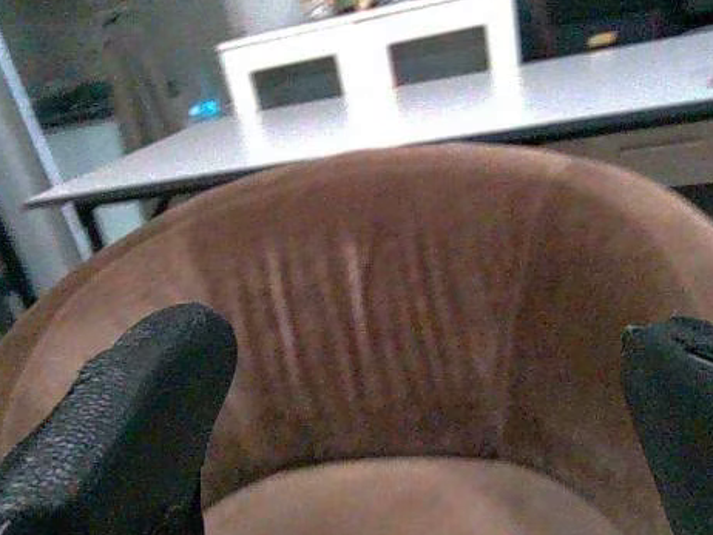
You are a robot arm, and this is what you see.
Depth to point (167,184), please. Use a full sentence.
Point (167,184) sits 101.7 cm from the camera.
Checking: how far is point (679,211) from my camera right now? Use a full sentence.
The camera sees point (679,211) at a depth of 62.6 cm.
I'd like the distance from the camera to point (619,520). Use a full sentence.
From the lens, point (619,520) is about 60.9 cm away.
